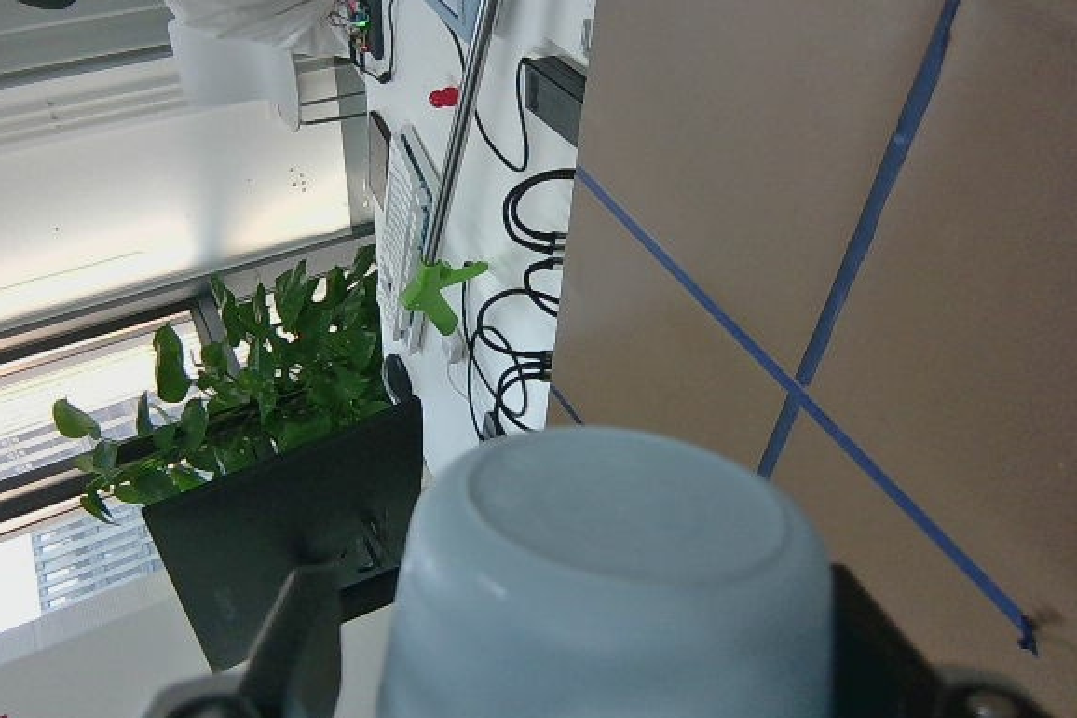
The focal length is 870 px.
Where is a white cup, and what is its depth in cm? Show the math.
Position in the image: (600, 577)
Endpoints: (401, 579), (830, 579)
Span in pixels = 830 - 401 = 429 px
Actual span ≈ 7.3 cm
Depth = focal length × actual span / span in pixels = 870 × 7.3 / 429 = 14.8 cm
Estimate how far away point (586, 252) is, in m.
0.66
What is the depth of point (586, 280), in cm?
67.7
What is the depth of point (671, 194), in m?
0.54
